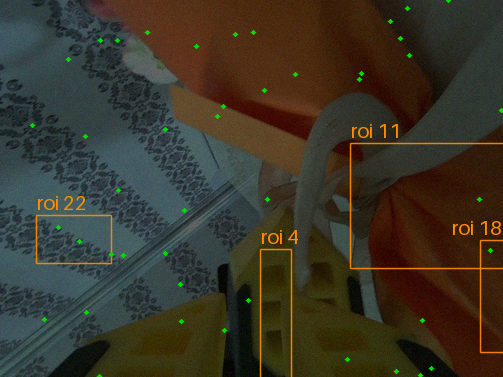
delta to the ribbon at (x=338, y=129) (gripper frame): 2.4 centimetres to the right, 5.0 centimetres up, 1.9 centimetres forward
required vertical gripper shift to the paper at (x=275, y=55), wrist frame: 6.9 centimetres up
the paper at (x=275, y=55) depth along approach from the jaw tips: 4.1 centimetres
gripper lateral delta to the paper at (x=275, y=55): 0.7 centimetres to the right
